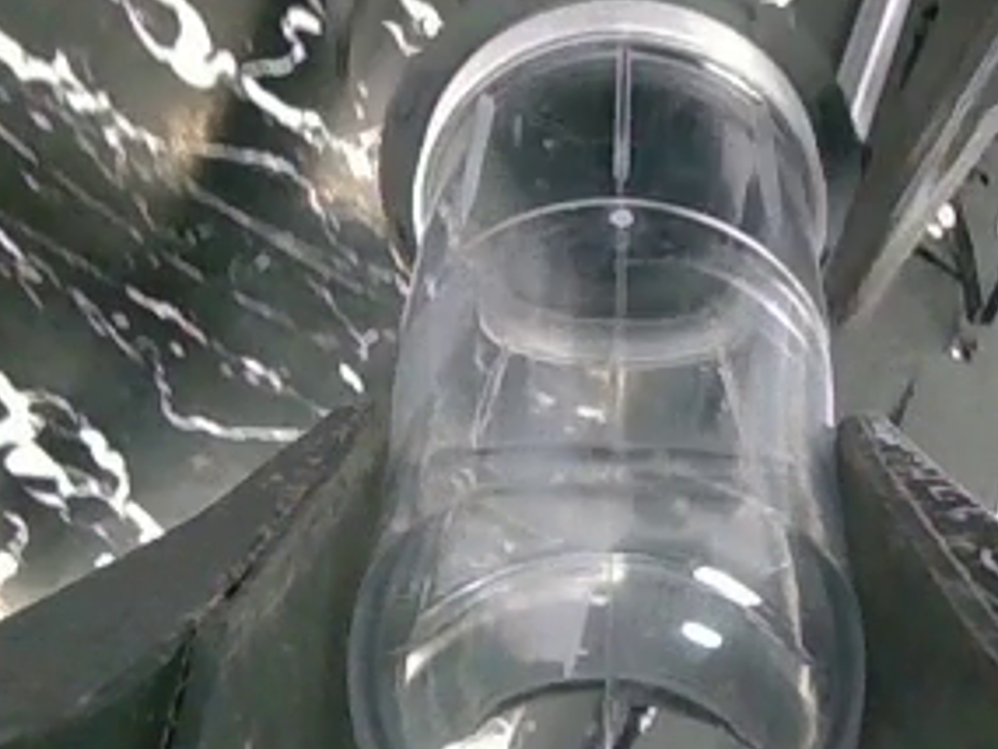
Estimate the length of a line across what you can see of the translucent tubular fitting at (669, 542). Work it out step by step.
Physical span ≈ 4.0 cm
Edges: (383, 542), (838, 542)
Span in pixels = 838 - 383 = 455 px
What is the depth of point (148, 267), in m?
0.387
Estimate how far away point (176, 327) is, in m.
0.386
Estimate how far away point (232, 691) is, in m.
0.091
